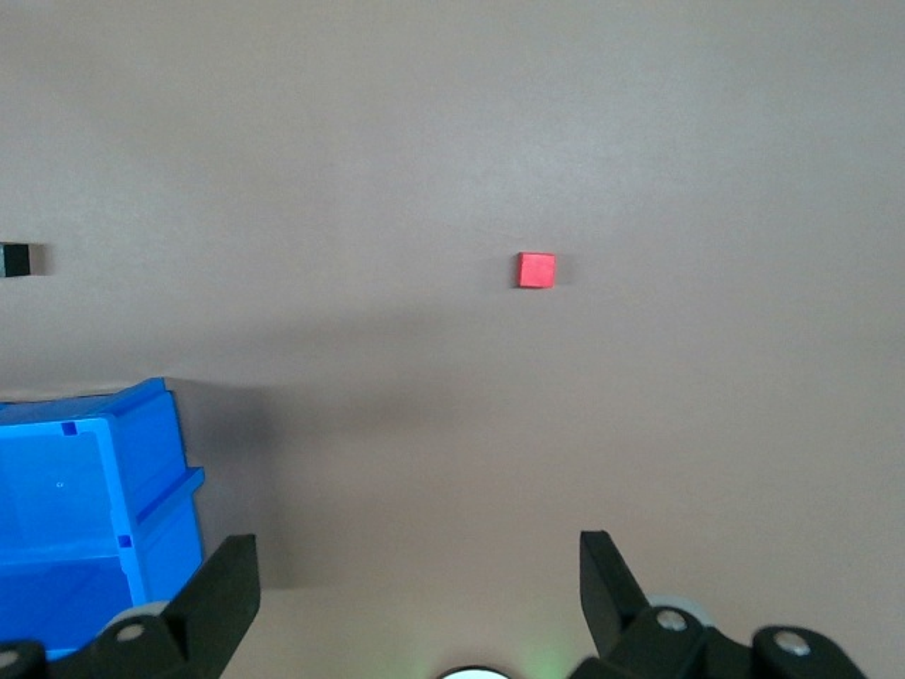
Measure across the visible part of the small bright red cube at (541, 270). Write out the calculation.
True size ≈ 3.9 cm
Opposite edges: (518, 270), (555, 270)
Size in the image = 555 − 518 = 37 px
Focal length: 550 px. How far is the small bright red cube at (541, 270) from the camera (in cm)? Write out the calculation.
Distance from the camera = focal length × true size / size in the image = 550 × 3.9 / 37 = 58.0 cm
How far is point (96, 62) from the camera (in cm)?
57.4
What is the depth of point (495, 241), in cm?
60.7
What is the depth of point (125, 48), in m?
0.571
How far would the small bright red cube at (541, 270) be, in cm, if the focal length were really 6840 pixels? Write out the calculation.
Distance from the camera = focal length × true size / size in the image = 6840 × 3.9 / 37 = 721.0 cm
